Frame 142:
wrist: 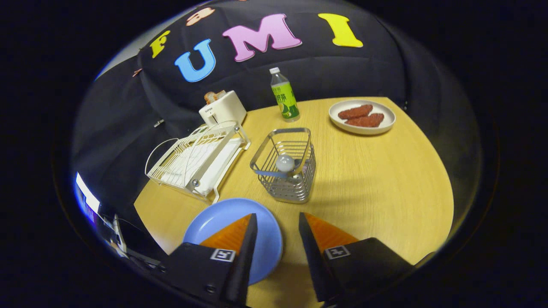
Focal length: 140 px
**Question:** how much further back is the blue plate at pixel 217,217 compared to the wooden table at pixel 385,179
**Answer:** ~1.6 inches

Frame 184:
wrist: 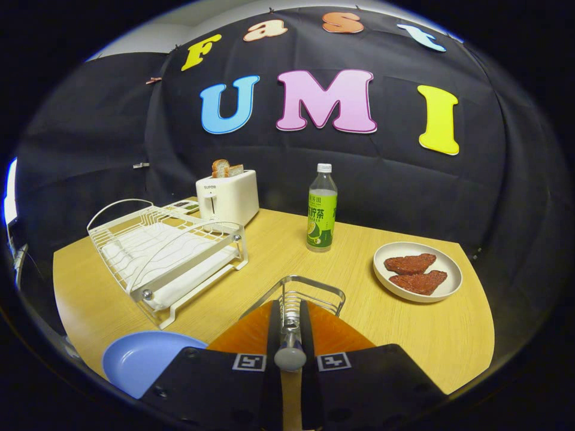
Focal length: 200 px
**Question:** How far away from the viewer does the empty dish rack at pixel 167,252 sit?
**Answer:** ~15.7 inches

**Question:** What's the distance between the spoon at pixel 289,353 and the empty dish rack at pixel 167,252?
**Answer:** ~17.4 inches

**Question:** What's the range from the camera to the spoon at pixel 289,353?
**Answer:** ~2.6 inches

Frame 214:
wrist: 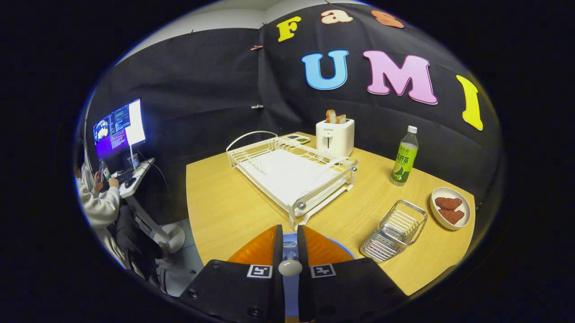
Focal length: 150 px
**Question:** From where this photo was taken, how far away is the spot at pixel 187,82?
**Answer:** ~25.3 inches

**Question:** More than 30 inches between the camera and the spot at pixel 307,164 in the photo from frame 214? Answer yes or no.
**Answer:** no

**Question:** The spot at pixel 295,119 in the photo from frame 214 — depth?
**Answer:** ~39.8 inches

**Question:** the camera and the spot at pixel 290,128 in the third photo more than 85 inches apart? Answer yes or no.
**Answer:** no

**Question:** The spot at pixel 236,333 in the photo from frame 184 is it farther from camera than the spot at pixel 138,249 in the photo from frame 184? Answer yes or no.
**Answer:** no

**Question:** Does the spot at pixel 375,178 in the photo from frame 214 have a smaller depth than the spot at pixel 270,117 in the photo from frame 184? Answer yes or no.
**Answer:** yes

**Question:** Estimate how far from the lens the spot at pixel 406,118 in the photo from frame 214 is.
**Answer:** ~18.5 inches

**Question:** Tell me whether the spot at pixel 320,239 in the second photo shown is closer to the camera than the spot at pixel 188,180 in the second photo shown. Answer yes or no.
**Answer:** yes

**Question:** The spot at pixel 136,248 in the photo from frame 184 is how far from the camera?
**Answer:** ~15.7 inches

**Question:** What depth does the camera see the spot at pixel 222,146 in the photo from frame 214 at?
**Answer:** ~41.6 inches

